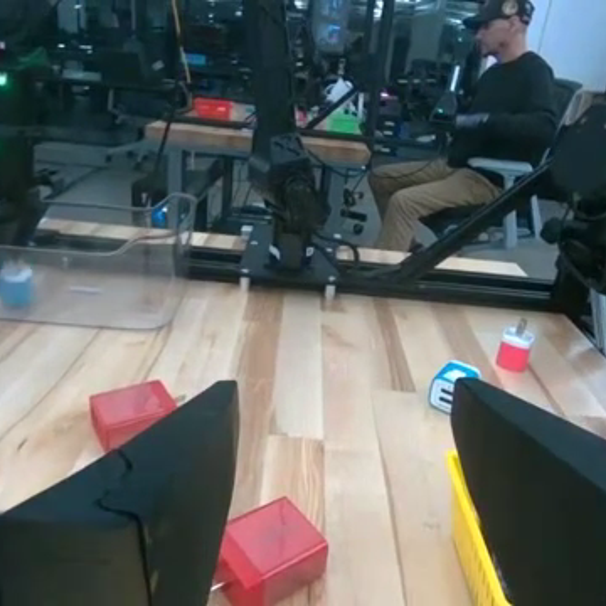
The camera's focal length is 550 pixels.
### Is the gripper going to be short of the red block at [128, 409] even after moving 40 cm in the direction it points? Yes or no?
No

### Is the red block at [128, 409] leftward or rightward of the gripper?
Left

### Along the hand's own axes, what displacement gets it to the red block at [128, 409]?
14.0 cm to the left, then 15.2 cm down, then 25.6 cm forward

